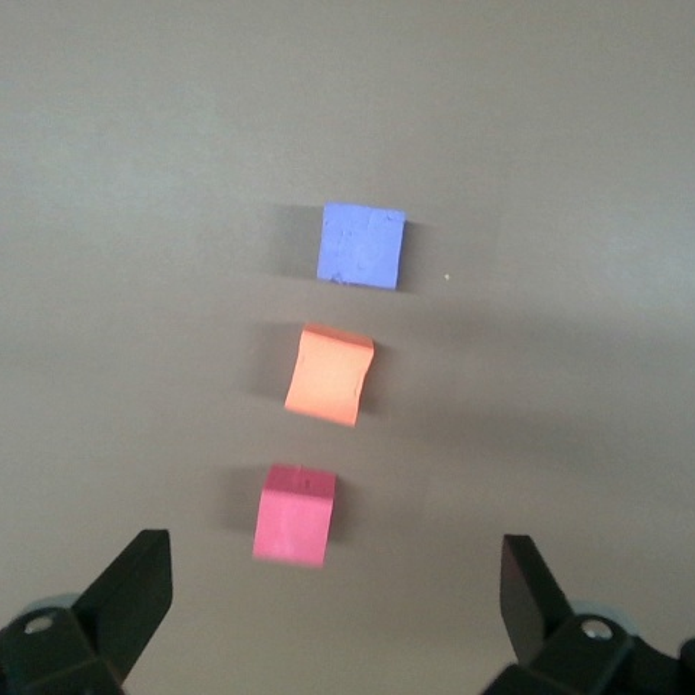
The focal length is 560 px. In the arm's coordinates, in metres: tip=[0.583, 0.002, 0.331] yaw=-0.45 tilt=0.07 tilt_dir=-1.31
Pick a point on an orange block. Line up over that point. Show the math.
Orange block: pixel (333, 358)
Spot straight below the gripper: (344, 380)
Gap right in the picture ≈ -0.008 m
Gap up in the picture ≈ 0.018 m
Picture right, in the arm's axes = (cos(yaw), sin(yaw)) = (cos(-0.45), sin(-0.45)) = (0.900, -0.435)
Picture up, in the arm's axes = (-sin(yaw), cos(yaw)) = (0.435, 0.900)
Move = gap right * picture right + gap up * picture up = -0.008 * (0.900, -0.435) + 0.018 * (0.435, 0.900) = (0.001, 0.020) m
New position = tip + move = (0.583, 0.002) + (0.001, 0.020) = (0.584, 0.022) m
Distance to move = sqrt(0.001^2 + 0.020^2) = 0.02002 m
Lined up before moving (within 0.02 m)? 0.02002 >= 0.02, so no
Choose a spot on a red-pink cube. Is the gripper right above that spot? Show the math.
Red-pink cube: pixel (296, 507)
Spot straight below the gripper: (344, 380)
Gap right in the picture ≈ -0.043 m
Gap up in the picture ≈ -0.105 m
Picture right, in the arm's axes = (cos(yaw), sin(yaw)) = (cos(-0.45), sin(-0.45)) = (0.900, -0.435)
Picture up, in the arm's axes = (-sin(yaw), cos(yaw)) = (0.435, 0.900)
Move = gap right * picture right + gap up * picture up = -0.043 * (0.900, -0.435) + (-0.105) * (0.435, 0.900) = (-0.084, -0.076) m
New position = tip + move = (0.583, 0.002) + (-0.084, -0.076) = (0.499, -0.074) m
Distance to move = sqrt((-0.084)^2 + (-0.076)^2) = 0.113 m
Lined up (within 0.02 m)? 0.113 >= 0.02, so no
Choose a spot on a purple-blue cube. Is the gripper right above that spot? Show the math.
Purple-blue cube: pixel (362, 238)
Spot straight below the gripper: (344, 380)
Gap right in the picture ≈ 0.018 m
Gap up in the picture ≈ 0.112 m
Picture right, in the arm's axes = (cos(yaw), sin(yaw)) = (cos(-0.45), sin(-0.45)) = (0.900, -0.435)
Picture up, in the arm's axes = (-sin(yaw), cos(yaw)) = (0.435, 0.900)
Move = gap right * picture right + gap up * picture up = 0.018 * (0.900, -0.435) + 0.112 * (0.435, 0.900) = (0.065, 0.093) m
New position = tip + move = (0.583, 0.002) + (0.065, 0.093) = (0.648, 0.095) m
Distance to move = sqrt(0.065^2 + 0.093^2) = 0.113 m
Lined up (within 0.02 m)? 0.113 >= 0.02, so no
